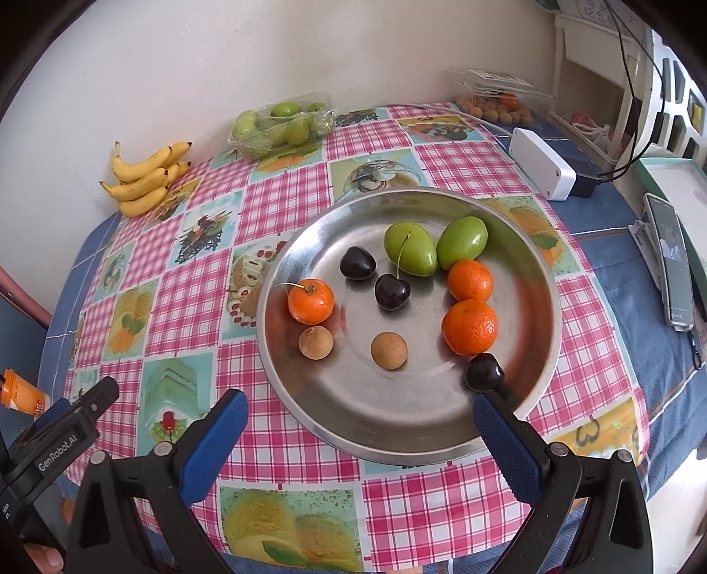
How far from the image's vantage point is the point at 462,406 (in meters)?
0.17

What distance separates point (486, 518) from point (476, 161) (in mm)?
389

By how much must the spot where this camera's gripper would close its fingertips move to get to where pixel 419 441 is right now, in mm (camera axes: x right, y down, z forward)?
(37, 46, 25)

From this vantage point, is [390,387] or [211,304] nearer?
[390,387]

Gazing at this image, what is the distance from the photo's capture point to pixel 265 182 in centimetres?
34.9

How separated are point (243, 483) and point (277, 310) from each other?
147mm

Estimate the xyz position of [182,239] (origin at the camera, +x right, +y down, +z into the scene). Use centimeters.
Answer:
(-26.3, -10.7, 33.3)

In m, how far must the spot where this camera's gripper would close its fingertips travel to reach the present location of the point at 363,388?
0.07

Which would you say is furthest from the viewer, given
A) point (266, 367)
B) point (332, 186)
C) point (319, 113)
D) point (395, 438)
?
point (319, 113)

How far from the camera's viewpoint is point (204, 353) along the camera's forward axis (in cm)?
23.5

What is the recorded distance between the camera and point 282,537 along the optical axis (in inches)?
5.70

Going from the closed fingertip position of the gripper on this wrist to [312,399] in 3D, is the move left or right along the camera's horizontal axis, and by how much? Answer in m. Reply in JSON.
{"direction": "left", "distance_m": 0.033}

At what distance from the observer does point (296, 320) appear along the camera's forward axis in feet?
0.73

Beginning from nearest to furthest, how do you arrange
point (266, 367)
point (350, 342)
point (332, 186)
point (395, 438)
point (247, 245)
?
1. point (395, 438)
2. point (266, 367)
3. point (350, 342)
4. point (247, 245)
5. point (332, 186)

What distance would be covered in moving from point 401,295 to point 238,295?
0.17m

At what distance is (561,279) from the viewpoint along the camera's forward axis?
206 mm

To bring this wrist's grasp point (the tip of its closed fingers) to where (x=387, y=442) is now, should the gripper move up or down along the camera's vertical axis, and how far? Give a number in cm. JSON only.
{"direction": "down", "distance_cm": 4.6}

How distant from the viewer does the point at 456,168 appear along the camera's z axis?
0.30m

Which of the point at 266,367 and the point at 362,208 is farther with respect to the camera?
the point at 362,208

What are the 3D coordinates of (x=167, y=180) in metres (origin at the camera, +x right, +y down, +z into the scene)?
(-0.396, -0.272, 0.412)

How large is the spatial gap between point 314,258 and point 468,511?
0.807 feet

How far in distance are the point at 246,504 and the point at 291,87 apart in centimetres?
62.7

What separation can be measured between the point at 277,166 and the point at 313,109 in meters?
0.16

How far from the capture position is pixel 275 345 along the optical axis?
0.20 meters

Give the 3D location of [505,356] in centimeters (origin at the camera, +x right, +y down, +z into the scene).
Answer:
(11.3, 3.5, 18.5)

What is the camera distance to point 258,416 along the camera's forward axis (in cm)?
19.7

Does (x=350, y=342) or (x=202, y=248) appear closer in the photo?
(x=350, y=342)
